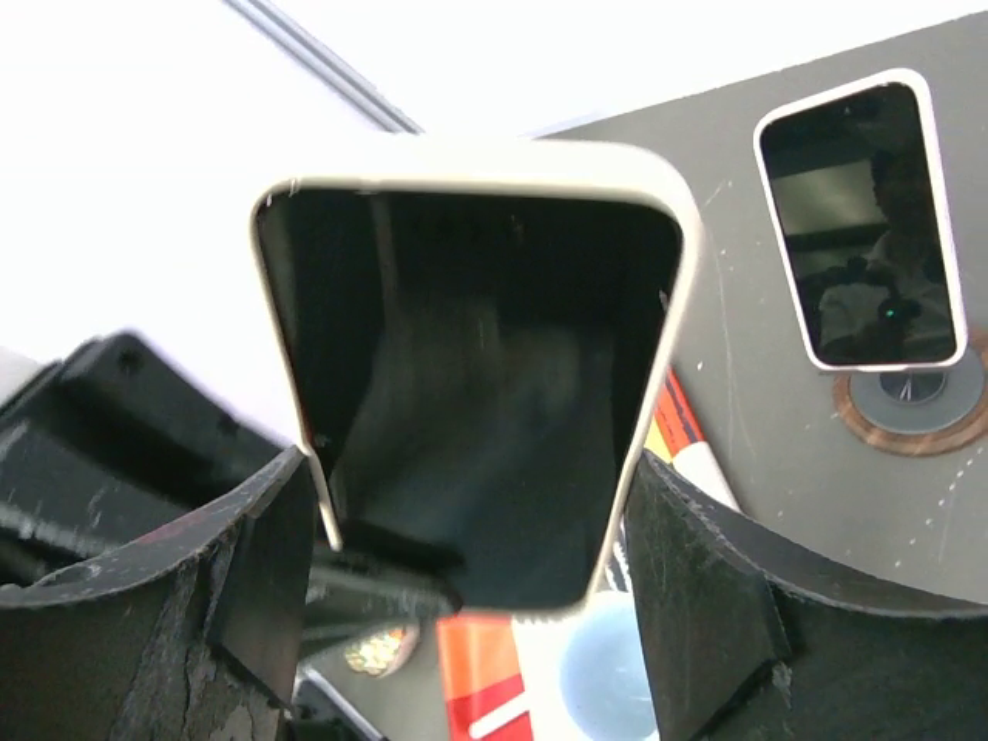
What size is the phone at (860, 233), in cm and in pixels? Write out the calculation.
Actual size ≈ 15.2 cm
Edges: (837, 88), (882, 371)
Apparent size = √((882 − 837)² + (371 − 88)²) = 287 px
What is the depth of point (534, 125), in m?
0.821
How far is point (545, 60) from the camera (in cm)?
70.2
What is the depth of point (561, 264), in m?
0.097
